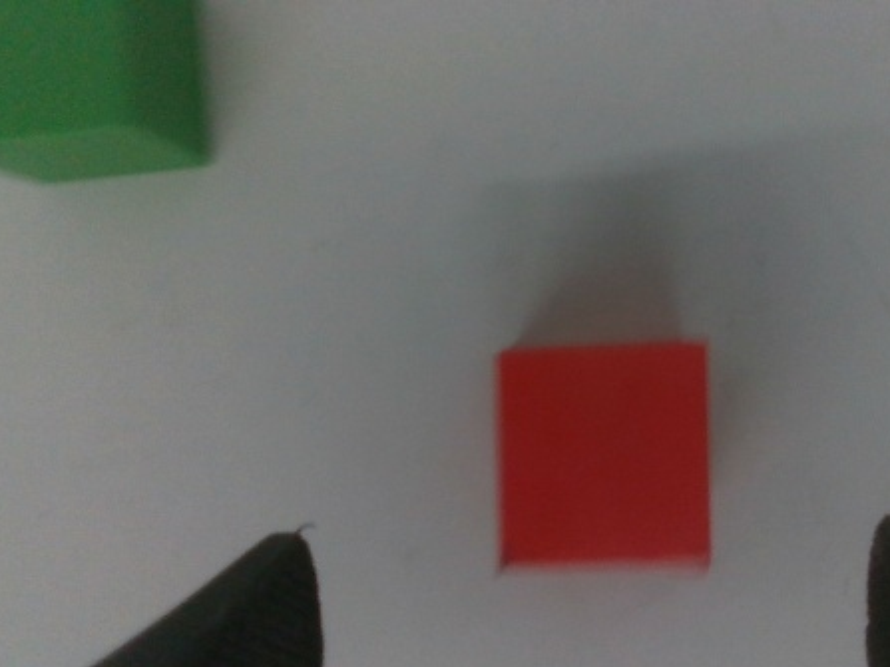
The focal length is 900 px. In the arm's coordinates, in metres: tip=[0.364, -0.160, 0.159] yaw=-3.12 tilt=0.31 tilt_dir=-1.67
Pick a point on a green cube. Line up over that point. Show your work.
Green cube: pixel (62, 76)
Going straight down, the gripper lands at: (572, 475)
Error right in the image ≈ -0.115 m
Error up in the image ≈ 0.097 m
Image right, in the arm's axes = (cos(yaw), sin(yaw)) = (cos(-3.12), sin(-3.12)) = (-1.000, -0.022)
Image up, in the arm's axes = (-sin(yaw), cos(yaw)) = (0.022, -1.000)
Move = error right × image right + error up × image up = -0.115 × (-1.000, -0.022) + 0.097 × (0.022, -1.000) = (0.117, -0.094) m
Target = tip + move = (0.364, -0.160) + (0.117, -0.094) = (0.481, -0.254) m
Distance to move = √(0.117² + (-0.094)²) = 0.150 m
Lined up already (within 0.02 m)? 0.150 ≥ 0.02, so no
